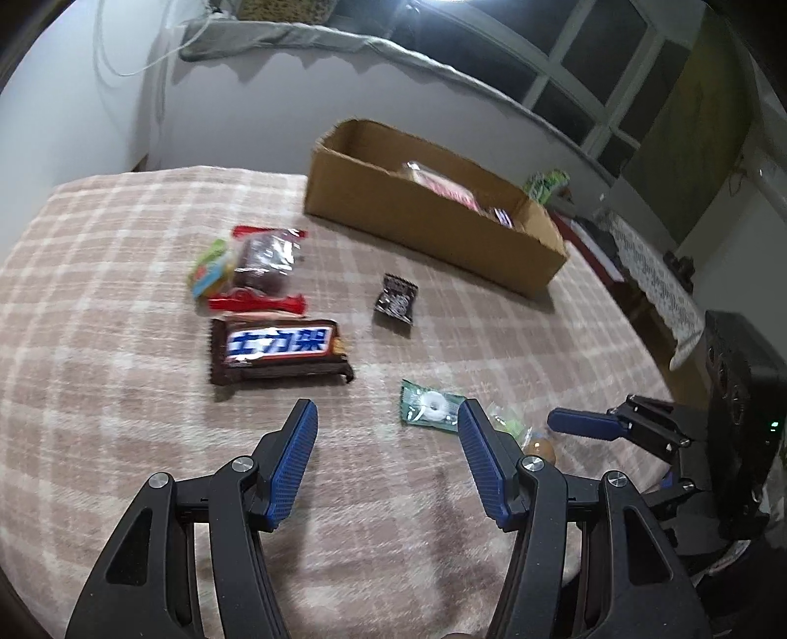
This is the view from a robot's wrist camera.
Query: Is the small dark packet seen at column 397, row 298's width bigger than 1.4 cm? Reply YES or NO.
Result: YES
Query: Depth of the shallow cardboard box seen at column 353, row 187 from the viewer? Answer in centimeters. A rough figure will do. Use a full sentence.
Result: The estimated depth of the shallow cardboard box seen at column 353, row 187 from the camera is 23 cm.
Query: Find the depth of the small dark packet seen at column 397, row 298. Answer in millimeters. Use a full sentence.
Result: The distance between the lens and the small dark packet seen at column 397, row 298 is 210 mm.
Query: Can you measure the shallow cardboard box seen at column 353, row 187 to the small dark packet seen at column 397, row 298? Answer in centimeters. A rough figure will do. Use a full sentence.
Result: Taking depth into account, the shallow cardboard box seen at column 353, row 187 and the small dark packet seen at column 397, row 298 are 10 cm apart.
